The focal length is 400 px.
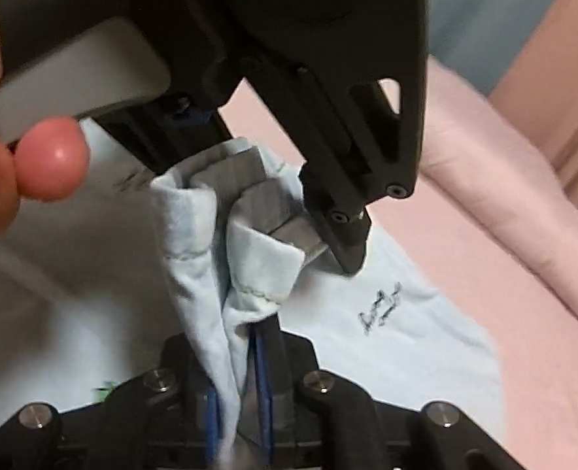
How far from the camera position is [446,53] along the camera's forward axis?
3.576 ft

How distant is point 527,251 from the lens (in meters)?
0.522

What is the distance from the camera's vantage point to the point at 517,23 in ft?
3.177

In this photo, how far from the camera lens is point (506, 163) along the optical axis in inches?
20.47

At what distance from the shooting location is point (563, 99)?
101.2cm

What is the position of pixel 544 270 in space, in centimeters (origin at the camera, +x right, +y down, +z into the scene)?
(39.4, 6.3, 52.6)

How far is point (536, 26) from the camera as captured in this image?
0.946m

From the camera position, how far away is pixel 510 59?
1.027 m

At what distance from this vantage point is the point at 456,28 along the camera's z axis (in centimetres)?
103.9

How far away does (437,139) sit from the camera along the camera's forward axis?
1.642ft
